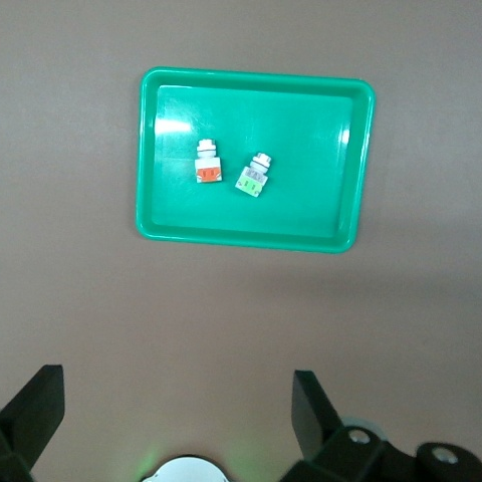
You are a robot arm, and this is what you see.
**Where in the image can you see the tray?**
(x=310, y=191)

